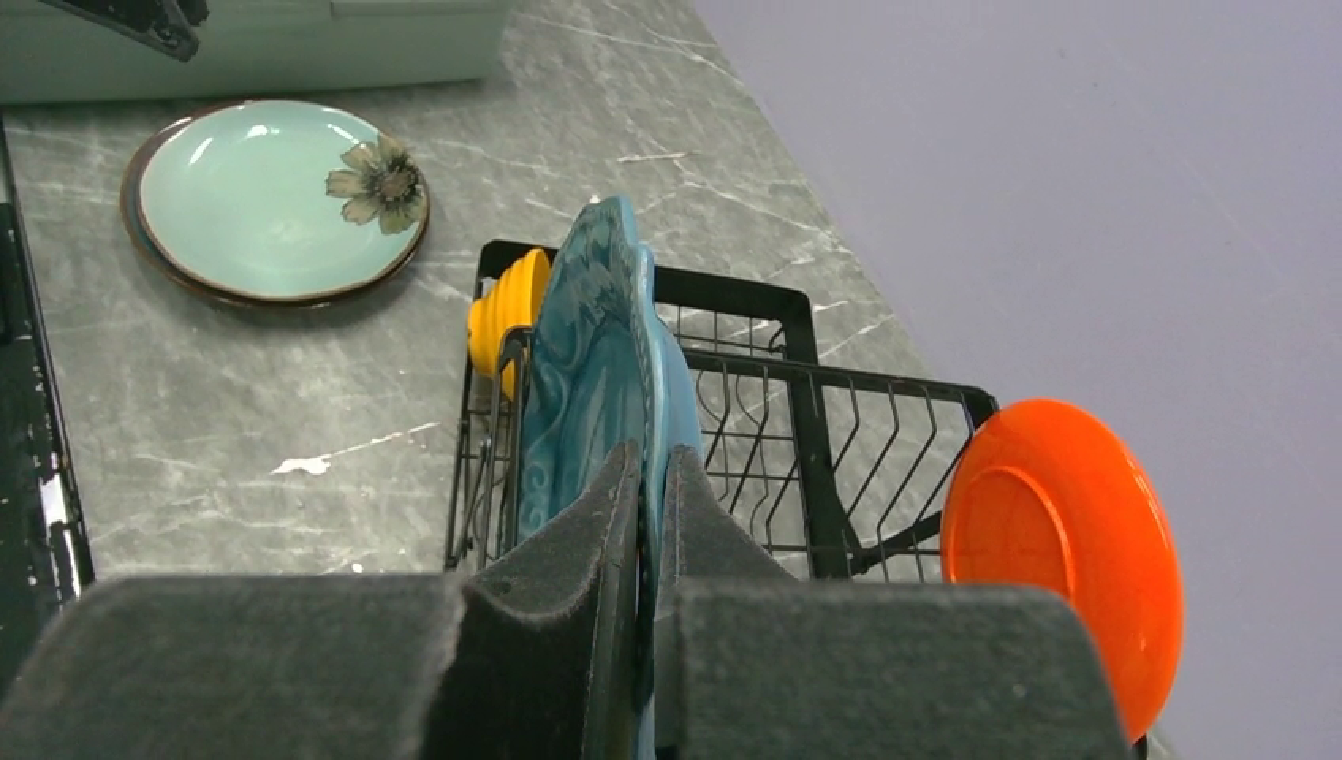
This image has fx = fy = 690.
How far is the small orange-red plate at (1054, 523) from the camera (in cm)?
29.5
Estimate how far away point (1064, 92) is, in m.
0.555
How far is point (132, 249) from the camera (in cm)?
50.5
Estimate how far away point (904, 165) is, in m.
0.699
